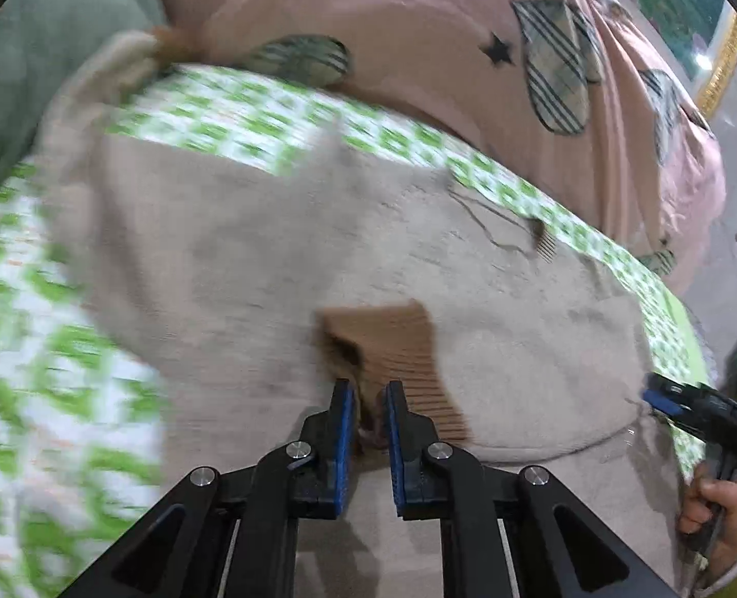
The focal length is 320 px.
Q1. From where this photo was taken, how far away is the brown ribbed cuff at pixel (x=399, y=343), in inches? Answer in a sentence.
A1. Relative to the camera, the brown ribbed cuff at pixel (x=399, y=343) sits at a depth of 6.3 in.

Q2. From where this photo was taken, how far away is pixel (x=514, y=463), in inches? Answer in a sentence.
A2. Relative to the camera, pixel (x=514, y=463) sits at a depth of 6.2 in.

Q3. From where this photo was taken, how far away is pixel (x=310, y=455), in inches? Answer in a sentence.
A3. Relative to the camera, pixel (x=310, y=455) sits at a depth of 2.9 in.

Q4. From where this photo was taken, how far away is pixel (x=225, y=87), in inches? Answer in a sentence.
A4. Relative to the camera, pixel (x=225, y=87) sits at a depth of 9.8 in.

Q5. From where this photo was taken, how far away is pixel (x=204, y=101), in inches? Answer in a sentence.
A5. Relative to the camera, pixel (x=204, y=101) sits at a depth of 9.0 in.

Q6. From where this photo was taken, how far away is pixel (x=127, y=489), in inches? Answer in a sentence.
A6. Relative to the camera, pixel (x=127, y=489) sits at a depth of 3.1 in.

